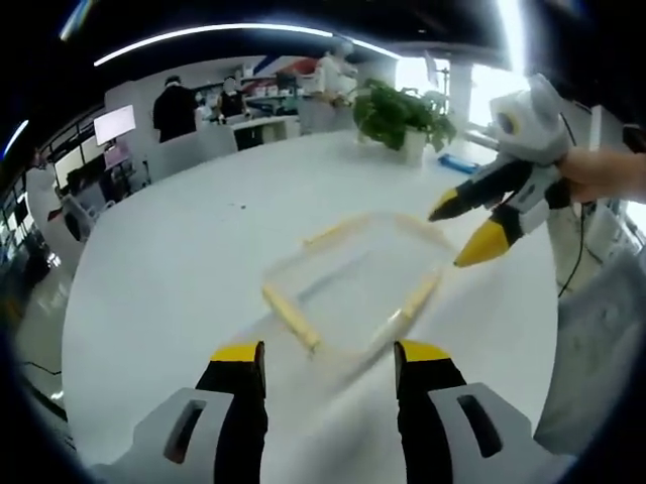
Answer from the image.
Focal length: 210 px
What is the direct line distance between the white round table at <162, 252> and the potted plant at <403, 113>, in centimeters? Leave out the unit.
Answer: 71.6
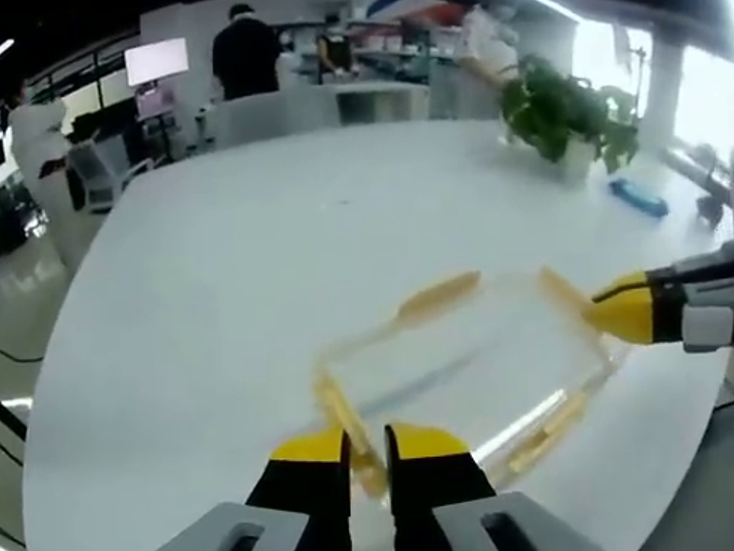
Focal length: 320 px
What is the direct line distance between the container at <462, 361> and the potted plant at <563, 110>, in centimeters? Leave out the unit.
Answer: 61.9
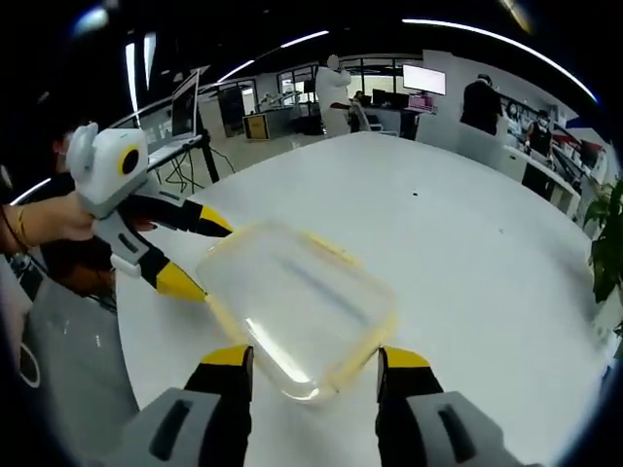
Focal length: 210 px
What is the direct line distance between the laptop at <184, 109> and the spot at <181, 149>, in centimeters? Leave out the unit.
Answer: 17.1
